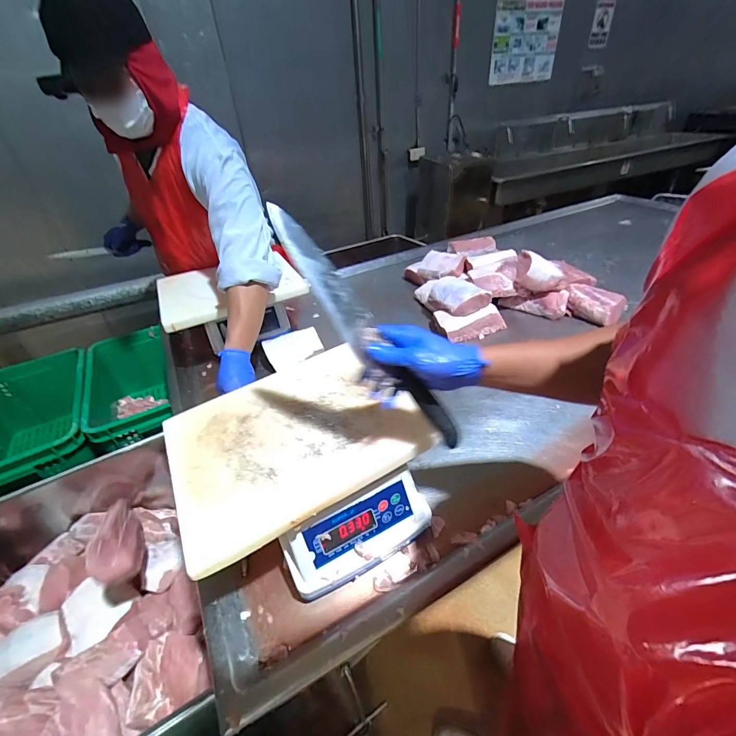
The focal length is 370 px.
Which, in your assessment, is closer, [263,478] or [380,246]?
[263,478]

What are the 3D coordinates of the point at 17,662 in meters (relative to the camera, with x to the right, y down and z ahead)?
(-0.712, 0.599, 0.742)

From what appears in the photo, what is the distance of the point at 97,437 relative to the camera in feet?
3.327

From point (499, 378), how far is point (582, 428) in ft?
1.454

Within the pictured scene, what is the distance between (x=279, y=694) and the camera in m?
0.448

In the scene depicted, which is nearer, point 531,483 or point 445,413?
point 445,413

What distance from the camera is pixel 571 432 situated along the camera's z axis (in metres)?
0.762

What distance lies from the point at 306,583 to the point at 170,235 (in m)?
1.052

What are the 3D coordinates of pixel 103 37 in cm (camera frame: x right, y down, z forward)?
(-56.8, -71.0, 78.4)

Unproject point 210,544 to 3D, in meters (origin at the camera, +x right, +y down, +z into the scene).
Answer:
(-0.194, 0.216, 0.449)

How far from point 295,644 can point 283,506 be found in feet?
0.676

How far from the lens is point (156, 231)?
1132 millimetres

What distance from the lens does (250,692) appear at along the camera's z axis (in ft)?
1.465

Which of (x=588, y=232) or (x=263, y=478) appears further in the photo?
(x=588, y=232)

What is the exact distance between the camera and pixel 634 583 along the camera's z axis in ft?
0.578

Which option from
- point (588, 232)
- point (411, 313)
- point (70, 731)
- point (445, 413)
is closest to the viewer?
point (445, 413)

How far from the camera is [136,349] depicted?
1.454m

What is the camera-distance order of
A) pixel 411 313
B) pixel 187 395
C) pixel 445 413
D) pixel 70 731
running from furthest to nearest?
pixel 411 313
pixel 187 395
pixel 70 731
pixel 445 413

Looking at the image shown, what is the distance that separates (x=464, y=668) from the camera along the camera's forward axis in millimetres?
1149

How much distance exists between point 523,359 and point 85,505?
48.89 inches

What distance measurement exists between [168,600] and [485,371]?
3.091ft

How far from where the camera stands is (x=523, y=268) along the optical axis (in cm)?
112.8

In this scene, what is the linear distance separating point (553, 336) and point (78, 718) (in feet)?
4.493
